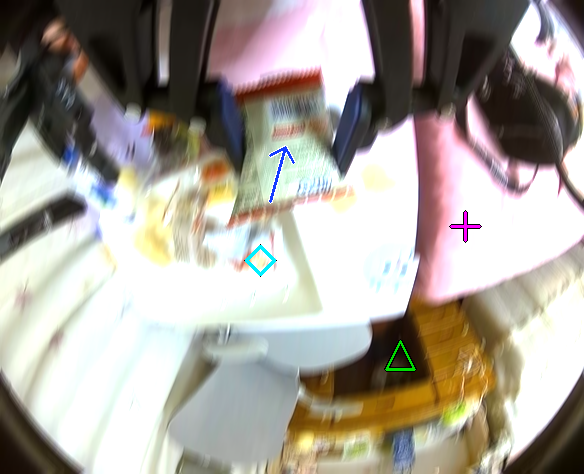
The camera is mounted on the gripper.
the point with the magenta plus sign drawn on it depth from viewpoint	426mm
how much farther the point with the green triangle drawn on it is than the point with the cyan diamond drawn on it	889mm
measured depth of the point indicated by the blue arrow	105mm
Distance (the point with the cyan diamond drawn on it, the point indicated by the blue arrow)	212mm
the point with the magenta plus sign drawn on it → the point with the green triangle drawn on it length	1179mm
